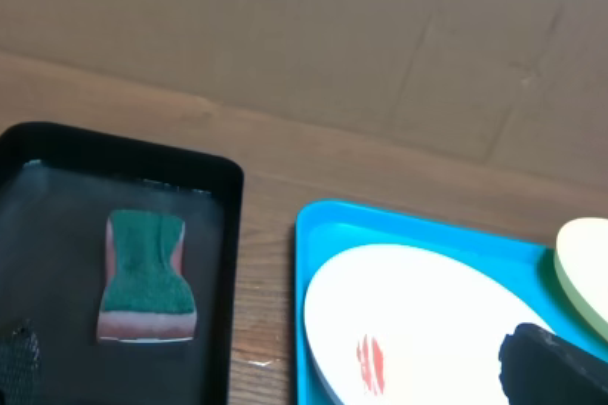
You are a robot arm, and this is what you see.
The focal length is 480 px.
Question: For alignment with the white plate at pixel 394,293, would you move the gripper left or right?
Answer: Right.

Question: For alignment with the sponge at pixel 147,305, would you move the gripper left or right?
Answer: Left.

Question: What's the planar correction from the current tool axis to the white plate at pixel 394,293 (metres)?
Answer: 0.090 m right and 0.166 m down.

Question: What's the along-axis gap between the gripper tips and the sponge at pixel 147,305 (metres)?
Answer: 0.142 m.

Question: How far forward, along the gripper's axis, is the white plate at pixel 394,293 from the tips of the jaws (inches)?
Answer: 8.5 in.

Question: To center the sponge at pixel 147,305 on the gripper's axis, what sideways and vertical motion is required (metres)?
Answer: 0.072 m left and 0.114 m down.

